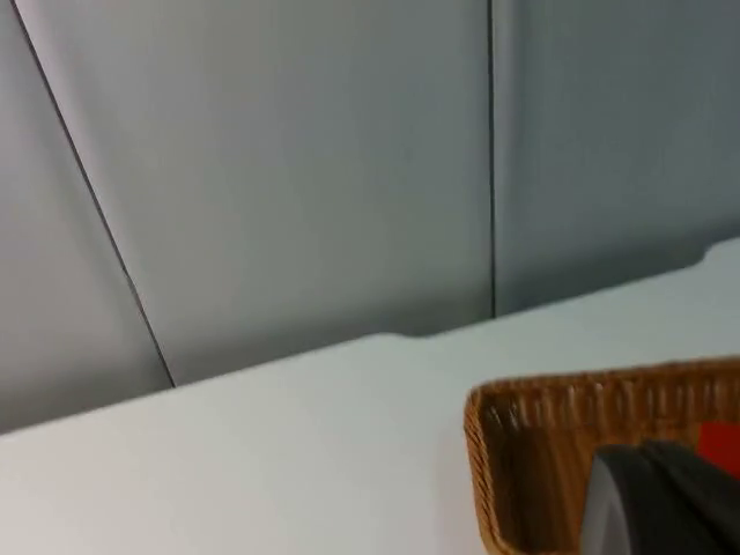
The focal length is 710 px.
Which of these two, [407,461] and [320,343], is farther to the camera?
[320,343]

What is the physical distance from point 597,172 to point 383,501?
44.1 centimetres

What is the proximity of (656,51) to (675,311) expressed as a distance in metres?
0.269

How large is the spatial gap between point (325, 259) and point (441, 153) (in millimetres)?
166

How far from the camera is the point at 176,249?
710 millimetres

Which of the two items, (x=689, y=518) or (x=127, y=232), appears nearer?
(x=689, y=518)

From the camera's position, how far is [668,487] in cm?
10.1

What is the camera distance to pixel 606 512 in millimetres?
110

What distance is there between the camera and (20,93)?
588 mm

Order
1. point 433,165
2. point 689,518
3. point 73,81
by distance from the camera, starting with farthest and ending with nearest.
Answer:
point 433,165, point 73,81, point 689,518

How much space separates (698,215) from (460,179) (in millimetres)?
329

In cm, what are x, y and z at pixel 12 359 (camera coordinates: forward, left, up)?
(73.4, 37.1, -7.0)

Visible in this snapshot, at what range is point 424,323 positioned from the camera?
2.830 ft

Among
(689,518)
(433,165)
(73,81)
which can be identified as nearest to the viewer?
(689,518)

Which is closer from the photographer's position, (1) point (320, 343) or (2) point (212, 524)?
(2) point (212, 524)

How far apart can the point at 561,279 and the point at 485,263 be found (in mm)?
115

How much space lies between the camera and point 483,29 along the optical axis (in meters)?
0.664

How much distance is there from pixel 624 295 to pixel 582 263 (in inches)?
3.76

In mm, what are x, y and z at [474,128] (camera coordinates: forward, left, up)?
(722, -102, 164)

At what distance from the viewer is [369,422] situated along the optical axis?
67.3 cm

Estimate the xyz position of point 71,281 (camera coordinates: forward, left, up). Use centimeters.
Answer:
(70.0, 29.7, 0.9)

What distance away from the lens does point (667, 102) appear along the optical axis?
0.769 m

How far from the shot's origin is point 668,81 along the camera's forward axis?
75.4 cm
